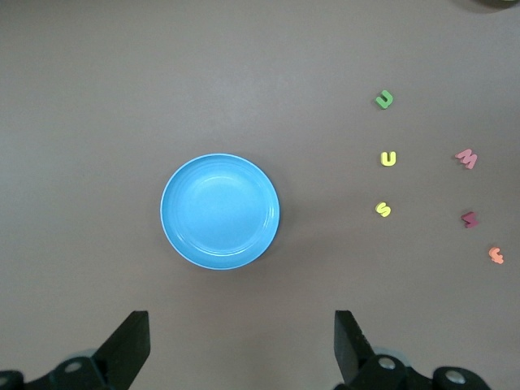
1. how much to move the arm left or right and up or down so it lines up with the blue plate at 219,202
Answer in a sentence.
I'd say 6.3 cm to the left and 2.2 cm up.
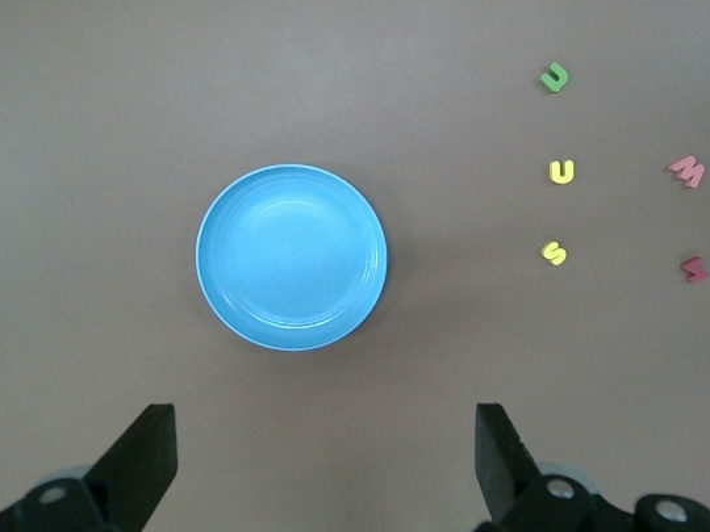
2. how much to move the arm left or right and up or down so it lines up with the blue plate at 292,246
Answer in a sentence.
I'd say 6.1 cm to the left and 0.4 cm up.
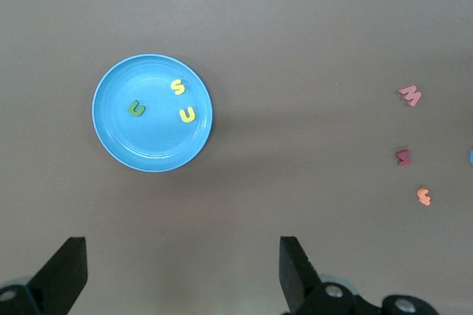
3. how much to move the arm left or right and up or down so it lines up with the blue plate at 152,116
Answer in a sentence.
I'd say 7.9 cm to the left and 3.3 cm up.
